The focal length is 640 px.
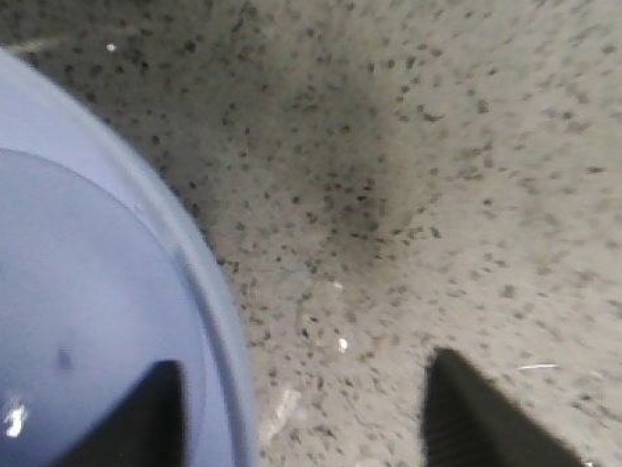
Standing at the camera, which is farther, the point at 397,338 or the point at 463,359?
the point at 397,338

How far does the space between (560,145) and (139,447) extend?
12.2 cm

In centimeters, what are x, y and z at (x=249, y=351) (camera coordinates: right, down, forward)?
(-1.6, 3.0, 16.6)

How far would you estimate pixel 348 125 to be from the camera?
0.530 feet

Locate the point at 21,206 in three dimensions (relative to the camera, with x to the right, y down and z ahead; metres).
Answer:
(-0.071, -0.007, 0.160)

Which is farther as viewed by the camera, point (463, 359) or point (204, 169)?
point (204, 169)

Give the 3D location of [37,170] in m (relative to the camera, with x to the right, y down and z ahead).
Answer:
(-0.067, -0.015, 0.159)

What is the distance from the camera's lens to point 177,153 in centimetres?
16.5

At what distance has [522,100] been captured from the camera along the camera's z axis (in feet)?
0.52

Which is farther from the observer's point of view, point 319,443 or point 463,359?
point 319,443

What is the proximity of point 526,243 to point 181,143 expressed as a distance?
3.55 inches

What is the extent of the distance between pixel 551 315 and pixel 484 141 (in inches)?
1.81

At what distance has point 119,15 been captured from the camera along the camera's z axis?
164mm

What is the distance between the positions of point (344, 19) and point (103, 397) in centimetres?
11.1

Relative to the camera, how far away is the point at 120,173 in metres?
0.16

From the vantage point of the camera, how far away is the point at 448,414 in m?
0.10

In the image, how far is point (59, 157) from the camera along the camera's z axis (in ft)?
0.52

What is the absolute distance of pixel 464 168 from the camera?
16.0 centimetres

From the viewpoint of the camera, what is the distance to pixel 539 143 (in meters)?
0.16

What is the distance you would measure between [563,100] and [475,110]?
0.02 metres

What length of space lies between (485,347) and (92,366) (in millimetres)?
97
